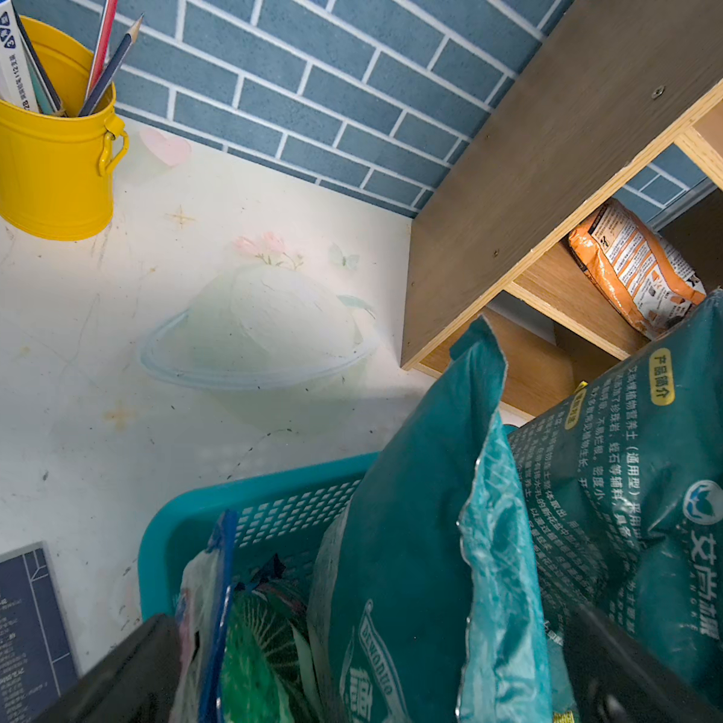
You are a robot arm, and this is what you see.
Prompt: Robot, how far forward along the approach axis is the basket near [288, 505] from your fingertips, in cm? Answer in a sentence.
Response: Along the tool axis, the basket near [288, 505] sits beyond the tool tip by 15.6 centimeters.

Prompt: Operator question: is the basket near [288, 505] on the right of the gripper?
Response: no

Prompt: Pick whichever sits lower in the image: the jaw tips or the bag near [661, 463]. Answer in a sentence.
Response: In the image, the jaw tips appear lower than the bag near [661, 463].

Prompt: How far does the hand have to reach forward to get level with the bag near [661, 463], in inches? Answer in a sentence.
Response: Along the tool axis, the bag near [661, 463] sits beyond the tool tip by 3.2 inches.

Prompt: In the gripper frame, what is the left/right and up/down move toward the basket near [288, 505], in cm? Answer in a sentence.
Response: To center the basket near [288, 505] on the tool axis, the gripper moves 6.0 centimeters left and 11.1 centimeters down.

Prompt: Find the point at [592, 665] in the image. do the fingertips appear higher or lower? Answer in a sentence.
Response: In the image, the fingertips appear higher than the point at [592, 665].

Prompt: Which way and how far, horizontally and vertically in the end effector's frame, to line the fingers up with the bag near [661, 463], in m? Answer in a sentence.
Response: To line the gripper up with the bag near [661, 463] in its own frame, it should move 0.126 meters right and 0.021 meters down.

